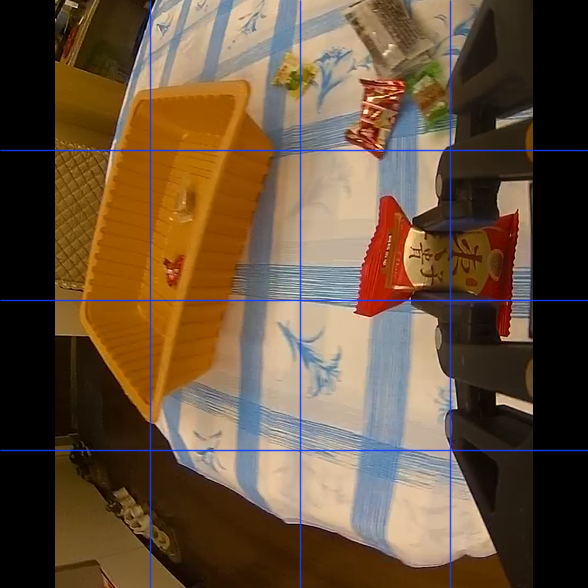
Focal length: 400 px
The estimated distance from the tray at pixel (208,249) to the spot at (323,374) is 123 mm.
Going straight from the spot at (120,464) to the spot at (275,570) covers 1323 mm.
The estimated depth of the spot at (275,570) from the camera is 1324 mm.
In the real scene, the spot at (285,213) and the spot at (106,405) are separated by 2472 mm, point to point.
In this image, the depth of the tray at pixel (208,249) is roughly 296 mm.
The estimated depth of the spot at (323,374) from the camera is 276 mm.
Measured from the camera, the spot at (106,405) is 2321 mm away.
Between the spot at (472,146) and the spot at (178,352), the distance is 276 mm.
